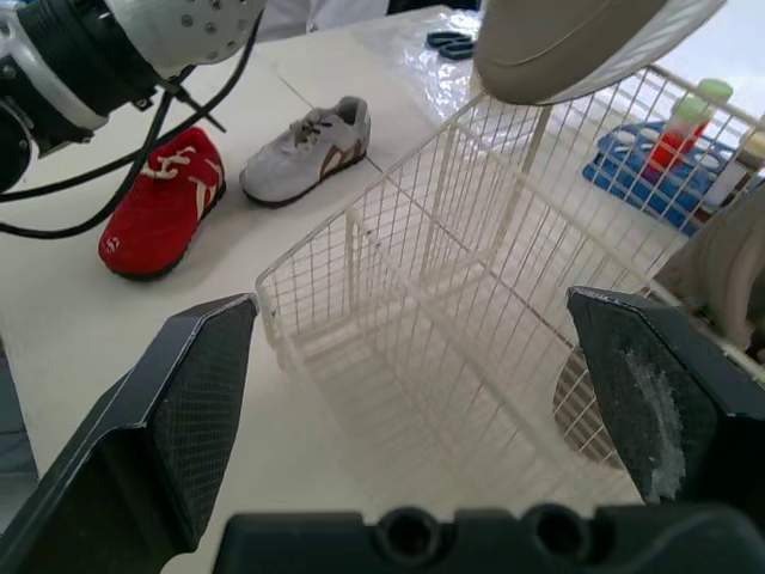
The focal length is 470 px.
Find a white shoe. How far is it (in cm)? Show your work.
Location: (323, 144)
Endpoints: (244, 191), (368, 115)
Size in pixels = √((368 − 244)² + (191 − 115)²) = 145 px
Actual size ≈ 15.2 cm
Distance from the camera = focal length × actual size ÷ size in pixels = 470 × 15.2 ÷ 145 = 49.3 cm
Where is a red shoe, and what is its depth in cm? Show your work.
Location: (179, 185)
Endpoints: (121, 276), (209, 140)
Size in pixels = √((209 − 121)² + (276 − 140)²) = 162 px
Actual size ≈ 14.8 cm
Distance from the camera = focal length × actual size ÷ size in pixels = 470 × 14.8 ÷ 162 = 42.9 cm
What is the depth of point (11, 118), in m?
0.23
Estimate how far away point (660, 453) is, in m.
0.07
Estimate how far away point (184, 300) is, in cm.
39.2
